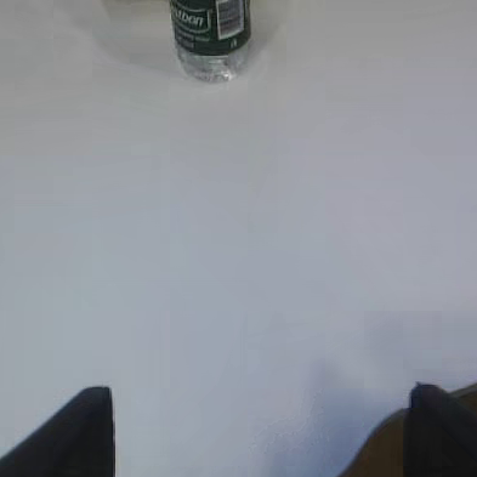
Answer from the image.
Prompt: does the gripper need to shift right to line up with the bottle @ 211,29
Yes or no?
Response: no

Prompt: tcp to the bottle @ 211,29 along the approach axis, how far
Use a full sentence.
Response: For the fingertips to be even with the bottle @ 211,29, the arm must advance 35.8 cm.

